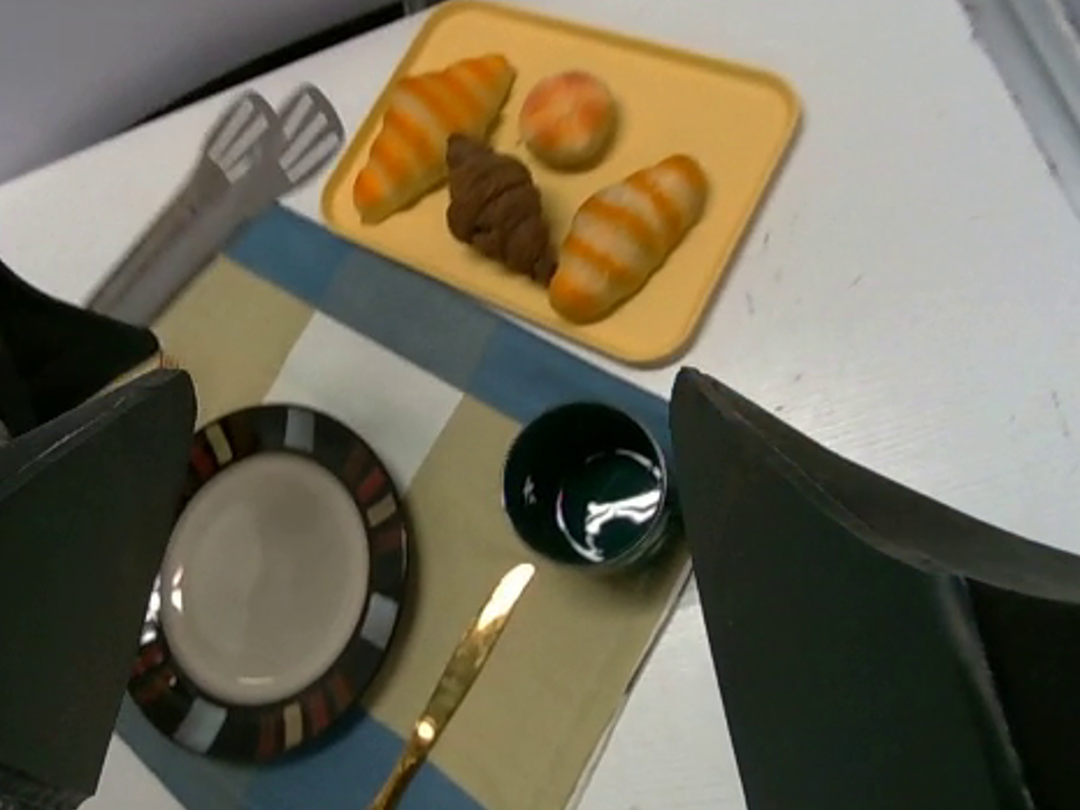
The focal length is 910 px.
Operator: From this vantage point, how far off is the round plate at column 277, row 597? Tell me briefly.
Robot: It's roughly 23.1 inches from the lens.
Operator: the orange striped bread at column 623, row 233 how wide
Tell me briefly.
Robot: 2.4 inches, roughly.
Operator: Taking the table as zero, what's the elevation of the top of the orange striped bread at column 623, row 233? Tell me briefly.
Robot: Its top is 1.5 inches up.
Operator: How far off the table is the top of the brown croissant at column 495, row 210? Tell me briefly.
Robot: It reaches 2.3 inches.
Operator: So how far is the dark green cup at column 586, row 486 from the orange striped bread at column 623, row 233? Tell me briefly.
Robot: Straight line: 6.2 inches.
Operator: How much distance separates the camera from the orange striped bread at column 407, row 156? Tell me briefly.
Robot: About 25.6 inches from the camera.
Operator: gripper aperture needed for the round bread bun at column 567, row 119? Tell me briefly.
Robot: About 2.6 inches, judging by the image.
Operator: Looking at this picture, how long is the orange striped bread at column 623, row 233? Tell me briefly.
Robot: It's about 5.1 inches long.
